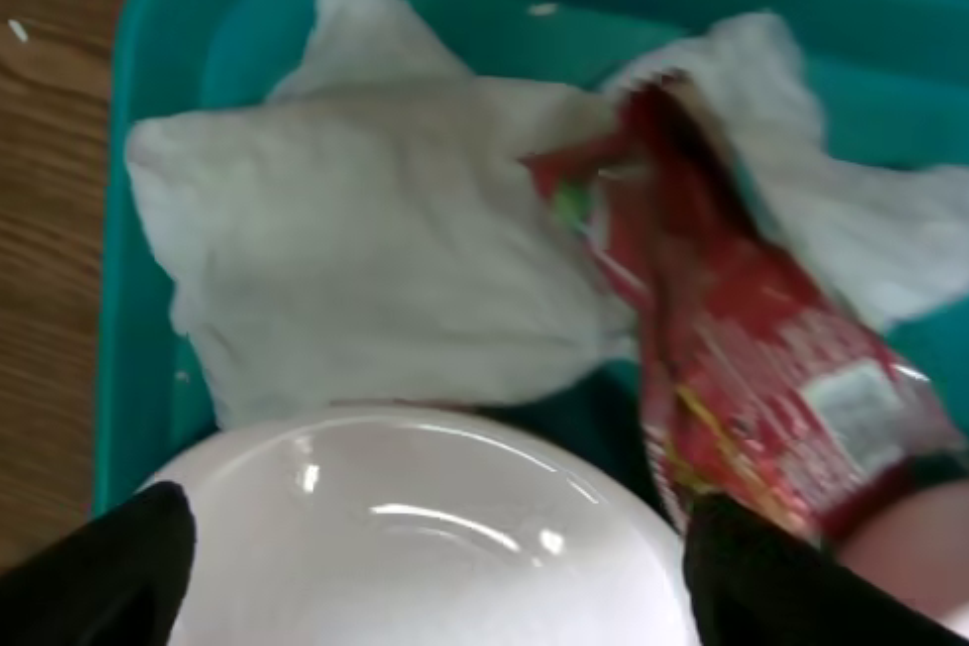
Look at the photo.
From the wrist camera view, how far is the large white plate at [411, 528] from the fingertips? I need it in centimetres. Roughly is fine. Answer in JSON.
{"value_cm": 8}
